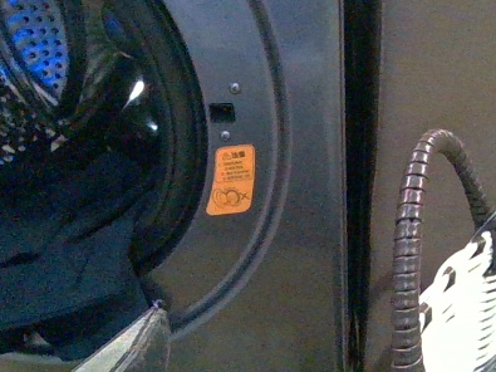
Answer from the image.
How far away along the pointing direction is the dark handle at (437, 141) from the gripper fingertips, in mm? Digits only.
141
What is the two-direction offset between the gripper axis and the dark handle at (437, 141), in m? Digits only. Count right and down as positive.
[0.045, 0.022]
